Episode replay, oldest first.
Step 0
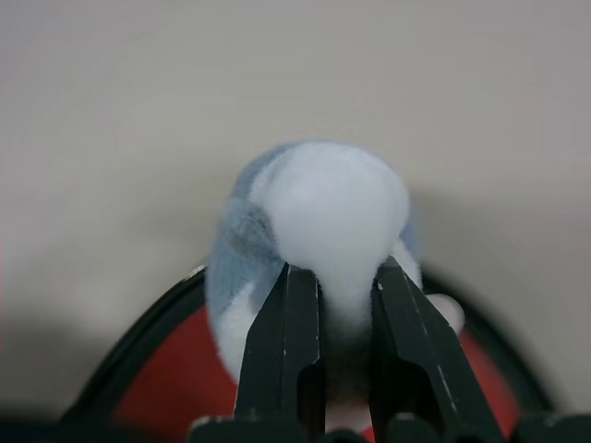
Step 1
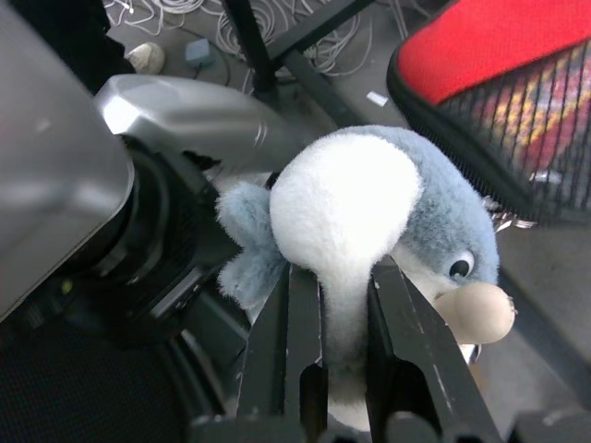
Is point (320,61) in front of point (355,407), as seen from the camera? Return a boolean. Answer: false
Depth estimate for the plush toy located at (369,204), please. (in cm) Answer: The z-distance from the camera to the plush toy located at (369,204) is 8.0 centimeters.
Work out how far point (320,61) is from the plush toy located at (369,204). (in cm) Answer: The actual distance between point (320,61) and the plush toy located at (369,204) is close to 97.9 centimeters.
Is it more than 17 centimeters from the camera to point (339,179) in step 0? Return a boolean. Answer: false
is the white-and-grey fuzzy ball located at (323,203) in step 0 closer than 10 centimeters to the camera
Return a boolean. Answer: true
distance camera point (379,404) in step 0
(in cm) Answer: In camera coordinates, point (379,404) in step 0 has a depth of 6.8 centimeters.
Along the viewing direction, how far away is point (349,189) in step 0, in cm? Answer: Point (349,189) in step 0 is at a depth of 7.3 centimeters.
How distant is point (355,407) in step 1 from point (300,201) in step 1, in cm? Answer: The segment joining point (300,201) in step 1 and point (355,407) in step 1 has a length of 4.6 centimeters.
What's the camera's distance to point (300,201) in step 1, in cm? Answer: The camera is separated from point (300,201) in step 1 by 8.1 centimeters.
